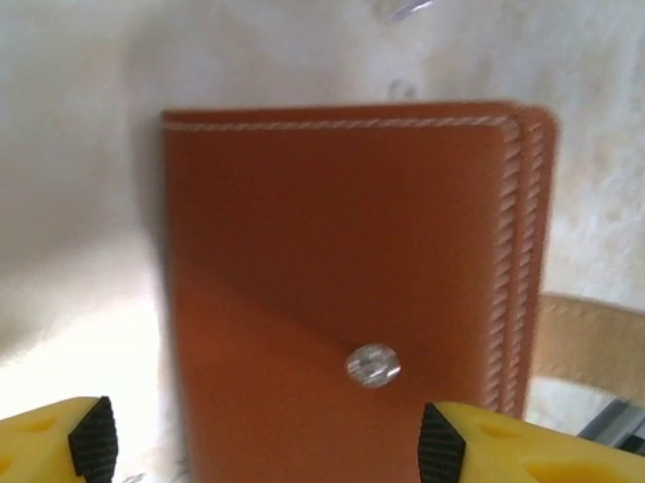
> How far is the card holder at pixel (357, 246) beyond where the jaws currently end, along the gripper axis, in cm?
2.6
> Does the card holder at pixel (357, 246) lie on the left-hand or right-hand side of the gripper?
right
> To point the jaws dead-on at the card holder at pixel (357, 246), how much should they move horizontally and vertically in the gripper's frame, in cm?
1.8 to the right, 2.2 up
